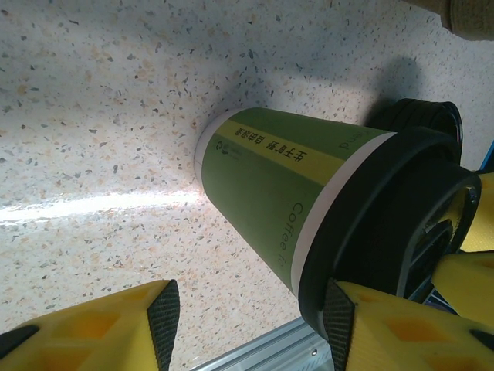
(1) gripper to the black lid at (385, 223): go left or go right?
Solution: Hmm, right.
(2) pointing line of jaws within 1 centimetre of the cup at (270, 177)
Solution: no
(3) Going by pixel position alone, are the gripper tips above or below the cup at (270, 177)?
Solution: The gripper tips appear below the cup at (270, 177) in the picture.
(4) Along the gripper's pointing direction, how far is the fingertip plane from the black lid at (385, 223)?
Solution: About 0.7 centimetres.
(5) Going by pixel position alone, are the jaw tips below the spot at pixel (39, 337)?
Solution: No.
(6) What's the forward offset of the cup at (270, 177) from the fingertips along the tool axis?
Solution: 3.9 centimetres or so.
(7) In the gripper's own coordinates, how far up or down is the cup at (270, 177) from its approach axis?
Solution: You'd move 2.2 centimetres up.
